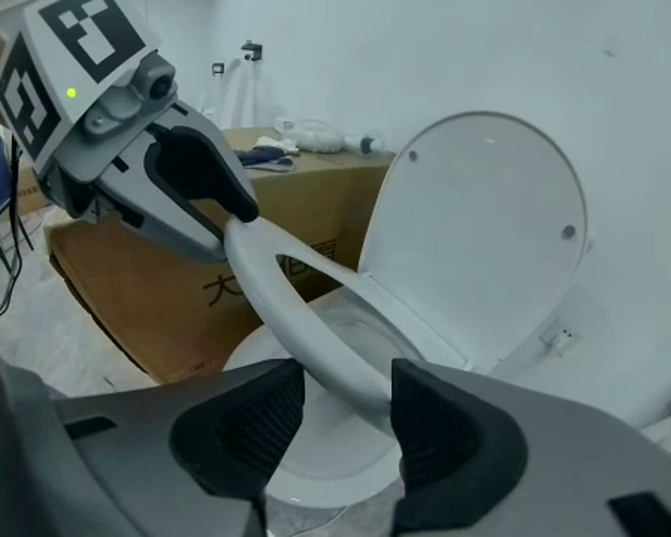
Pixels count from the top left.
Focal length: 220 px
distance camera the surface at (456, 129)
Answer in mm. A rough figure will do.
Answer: 289 mm
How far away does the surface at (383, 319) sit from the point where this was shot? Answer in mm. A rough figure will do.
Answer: 495 mm
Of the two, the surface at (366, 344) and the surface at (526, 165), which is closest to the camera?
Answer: the surface at (526, 165)
